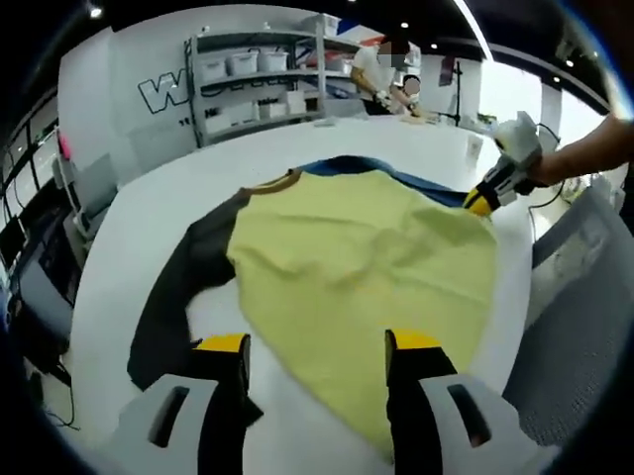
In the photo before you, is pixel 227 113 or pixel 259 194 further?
pixel 227 113

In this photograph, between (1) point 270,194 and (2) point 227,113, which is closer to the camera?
(1) point 270,194

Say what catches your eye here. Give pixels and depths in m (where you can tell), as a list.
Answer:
- shirt (367, 267): 0.216 m
- white tabletop (138, 227)

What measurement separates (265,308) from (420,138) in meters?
0.926

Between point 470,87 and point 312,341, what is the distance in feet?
18.634

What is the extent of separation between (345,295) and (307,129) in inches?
36.94

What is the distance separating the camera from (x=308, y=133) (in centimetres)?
83.0

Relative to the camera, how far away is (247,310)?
0.586 ft

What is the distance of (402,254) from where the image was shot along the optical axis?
0.228 m

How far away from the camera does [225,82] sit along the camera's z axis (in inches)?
61.44

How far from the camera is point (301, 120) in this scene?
269.0 centimetres

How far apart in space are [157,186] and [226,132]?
160.1 cm

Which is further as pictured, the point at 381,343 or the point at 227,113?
the point at 227,113

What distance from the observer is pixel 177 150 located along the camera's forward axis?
1.914 m

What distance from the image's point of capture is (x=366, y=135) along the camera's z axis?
0.767 m

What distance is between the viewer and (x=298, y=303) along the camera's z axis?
0.602ft

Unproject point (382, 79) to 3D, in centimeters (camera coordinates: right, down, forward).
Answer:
(53.0, -135.2, 137.2)

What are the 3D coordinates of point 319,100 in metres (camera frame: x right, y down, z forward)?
(-0.019, -1.766, 2.301)
